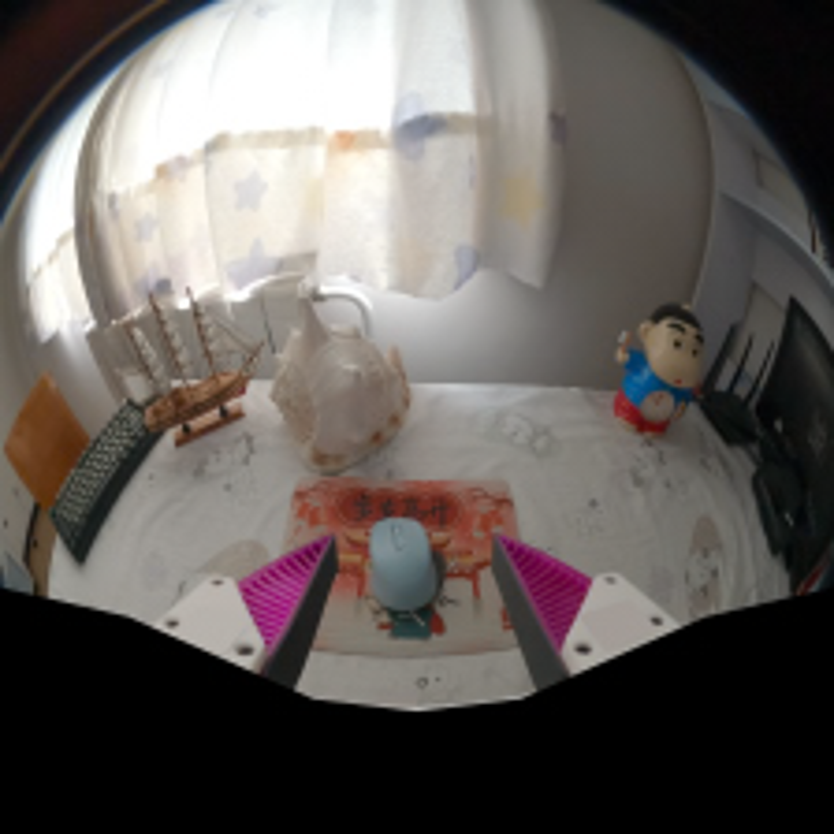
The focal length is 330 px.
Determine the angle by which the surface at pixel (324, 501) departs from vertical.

~89 degrees.

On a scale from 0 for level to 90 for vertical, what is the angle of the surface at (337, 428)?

~78 degrees.

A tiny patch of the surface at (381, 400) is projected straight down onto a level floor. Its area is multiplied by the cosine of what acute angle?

~86 degrees.

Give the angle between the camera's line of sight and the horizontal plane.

~44 degrees.

